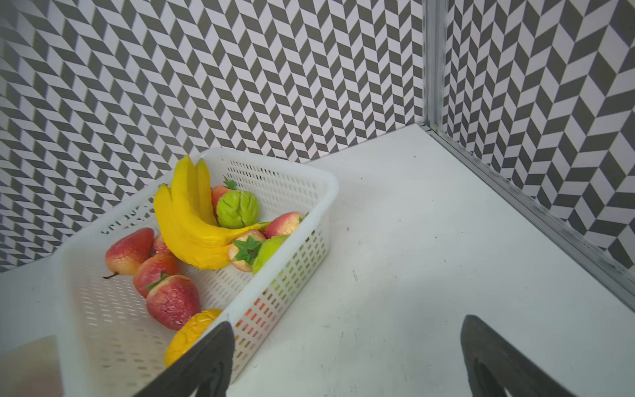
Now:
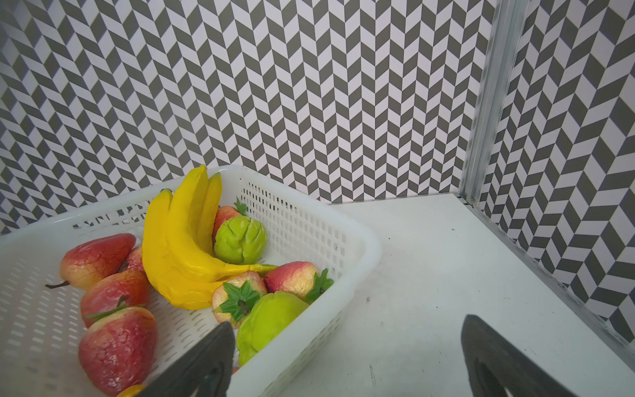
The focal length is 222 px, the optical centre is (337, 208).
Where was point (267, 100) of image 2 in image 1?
[224, 77]
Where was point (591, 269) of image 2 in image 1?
[523, 160]
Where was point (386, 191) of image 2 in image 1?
[357, 136]
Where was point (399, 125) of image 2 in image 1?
[354, 69]
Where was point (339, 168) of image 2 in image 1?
[309, 125]
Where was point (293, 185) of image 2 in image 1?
[271, 153]
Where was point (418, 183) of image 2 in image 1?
[384, 121]
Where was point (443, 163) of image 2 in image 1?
[403, 96]
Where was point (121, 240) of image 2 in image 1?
[143, 233]
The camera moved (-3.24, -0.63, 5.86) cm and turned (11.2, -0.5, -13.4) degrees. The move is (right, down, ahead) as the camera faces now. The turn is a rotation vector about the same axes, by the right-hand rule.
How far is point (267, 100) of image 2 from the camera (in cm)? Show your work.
Match in image 1: (224, 77)
Lens distortion: small, but non-square pixels can throw off triangulation
Depth ≈ 39.7 cm
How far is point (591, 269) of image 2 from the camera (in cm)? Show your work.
Match in image 1: (523, 160)
Lens distortion: small
Corrected for the turn = (523, 160) rotated by (-11.2, 0.5, 13.4) degrees = (527, 248)
Shift in x = 527 − 591 = -64 px
Pixels from centre = 527 − 337 = 190 px
Depth = (focal length × move right − pixels from centre × move ahead) / shift = (222 × (-3.24) − 190 × 5.86) / (-64) = (-719.28 − 1113.4) / (-64) = -1832.68 / (-64) = 28.6 cm
